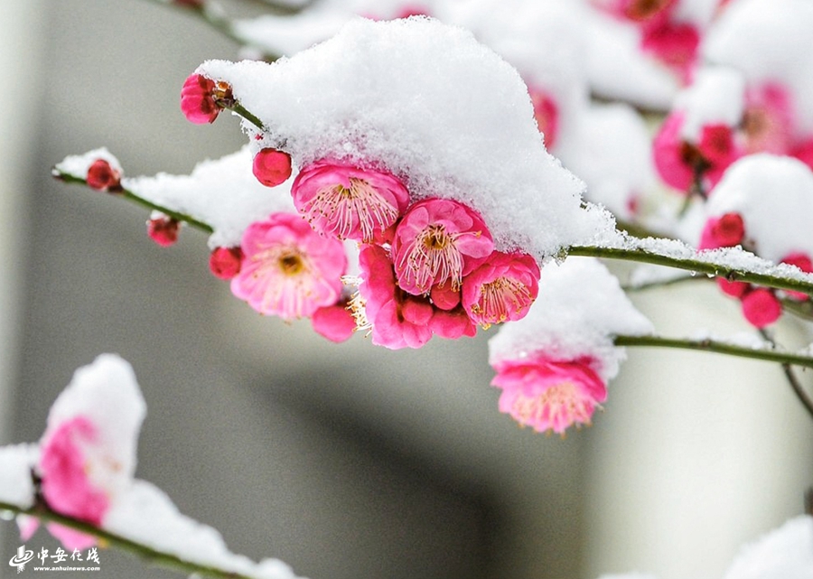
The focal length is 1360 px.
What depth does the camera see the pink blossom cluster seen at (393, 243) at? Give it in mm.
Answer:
289 mm from the camera.
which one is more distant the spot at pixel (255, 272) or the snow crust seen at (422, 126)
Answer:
the spot at pixel (255, 272)
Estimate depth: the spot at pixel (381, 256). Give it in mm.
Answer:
The camera is 297 mm from the spot at pixel (381, 256).
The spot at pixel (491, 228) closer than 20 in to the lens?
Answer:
Yes
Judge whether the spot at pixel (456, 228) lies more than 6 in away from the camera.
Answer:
Yes
